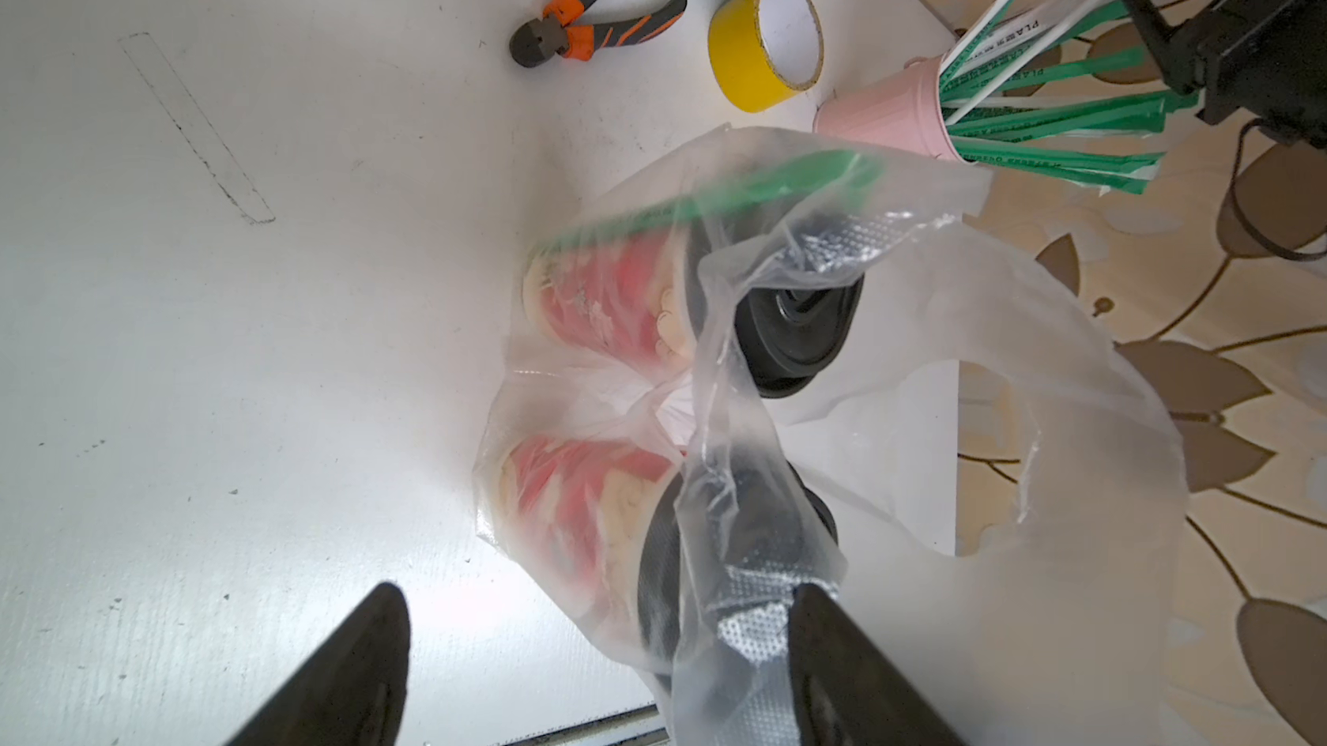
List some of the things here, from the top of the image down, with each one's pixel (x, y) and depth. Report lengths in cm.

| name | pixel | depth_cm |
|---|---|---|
| pink cup | [902, 111] | 44.5 |
| green paper stick | [1016, 156] | 42.6 |
| paper coffee cup | [635, 299] | 21.8 |
| paper coffee cup | [597, 518] | 20.3 |

